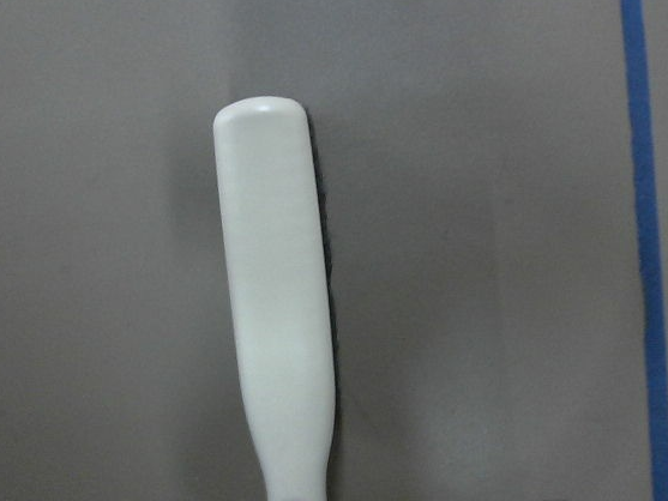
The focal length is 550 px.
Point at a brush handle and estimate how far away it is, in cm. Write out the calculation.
Position in the image: (266, 176)
Opposite edges: (232, 305), (326, 295)
Span in the image = √((326 − 232)² + (305 − 295)²) = 95 px
Physical span ≈ 3.9 cm
Depth = focal length × physical span ÷ span in the image = 550 × 3.9 ÷ 95 = 22.6 cm
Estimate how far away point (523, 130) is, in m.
0.27
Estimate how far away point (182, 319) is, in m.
0.28
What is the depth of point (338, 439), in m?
0.28
